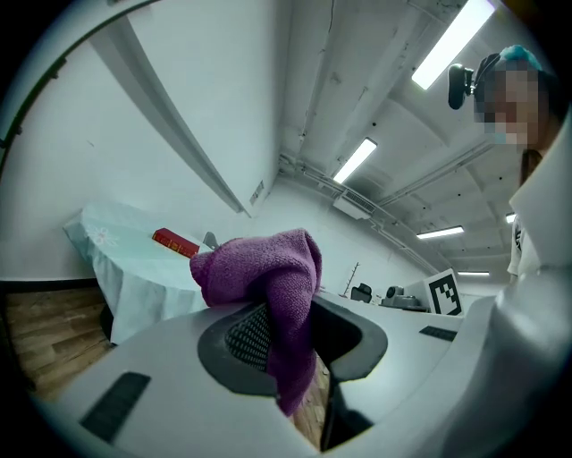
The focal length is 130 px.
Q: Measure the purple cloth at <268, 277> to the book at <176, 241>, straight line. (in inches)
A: I get 31.9 in.
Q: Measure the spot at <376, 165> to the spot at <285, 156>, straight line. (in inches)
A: I get 79.1 in.
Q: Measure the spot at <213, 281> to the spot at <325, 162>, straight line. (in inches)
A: I get 130.5 in.
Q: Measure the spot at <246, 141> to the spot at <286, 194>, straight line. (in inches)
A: I get 88.3 in.
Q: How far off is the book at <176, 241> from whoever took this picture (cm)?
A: 62.5 cm.
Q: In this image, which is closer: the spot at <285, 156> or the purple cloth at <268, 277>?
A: The purple cloth at <268, 277>, by the look of it.
